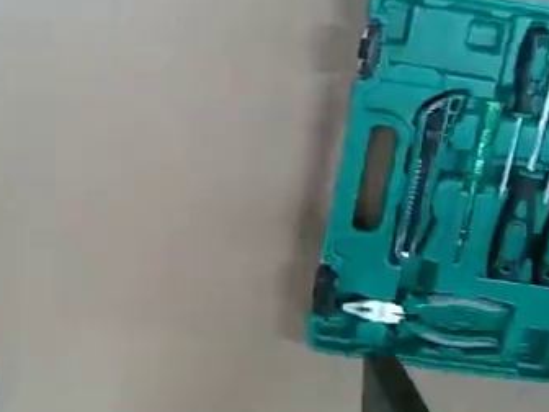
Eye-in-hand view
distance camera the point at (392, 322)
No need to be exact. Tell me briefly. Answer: Maybe 0.64 m.
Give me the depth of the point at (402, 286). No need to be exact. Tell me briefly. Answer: Approximately 0.63 m.
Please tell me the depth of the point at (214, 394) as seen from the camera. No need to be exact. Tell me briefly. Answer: Depth: 0.67 m.
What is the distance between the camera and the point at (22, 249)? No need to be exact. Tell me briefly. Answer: Estimated at 0.61 m.
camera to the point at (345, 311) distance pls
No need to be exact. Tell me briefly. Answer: Looks like 0.63 m.
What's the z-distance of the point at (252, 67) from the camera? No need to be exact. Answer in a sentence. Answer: It's about 0.58 m away.
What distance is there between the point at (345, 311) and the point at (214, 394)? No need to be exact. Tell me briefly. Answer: 0.17 m
